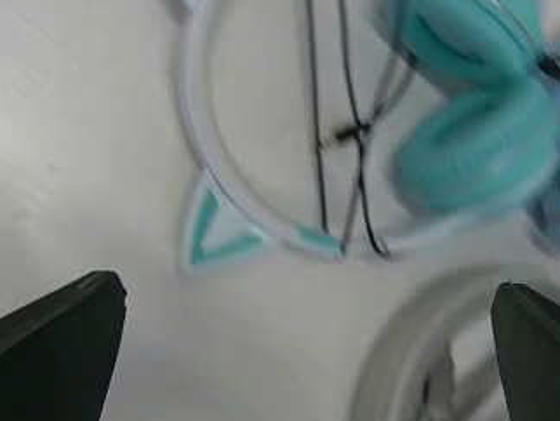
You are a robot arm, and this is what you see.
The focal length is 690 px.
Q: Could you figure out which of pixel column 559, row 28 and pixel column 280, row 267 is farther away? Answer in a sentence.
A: Given pixel column 559, row 28 and pixel column 280, row 267, the farther one from the lens is pixel column 559, row 28.
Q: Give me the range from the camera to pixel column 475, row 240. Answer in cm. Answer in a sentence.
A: Pixel column 475, row 240 sits 42 cm from the camera.
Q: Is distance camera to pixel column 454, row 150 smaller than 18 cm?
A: Nope.
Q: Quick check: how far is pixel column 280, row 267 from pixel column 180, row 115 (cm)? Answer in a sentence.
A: The direct distance between pixel column 280, row 267 and pixel column 180, row 115 works out to 9 cm.
